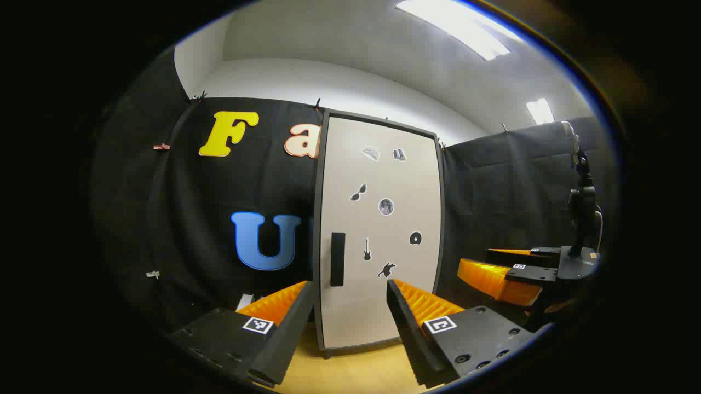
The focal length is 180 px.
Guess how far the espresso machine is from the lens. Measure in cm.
Can't see any espresso machine
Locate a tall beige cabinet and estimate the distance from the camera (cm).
(x=380, y=230), 41.5 centimeters
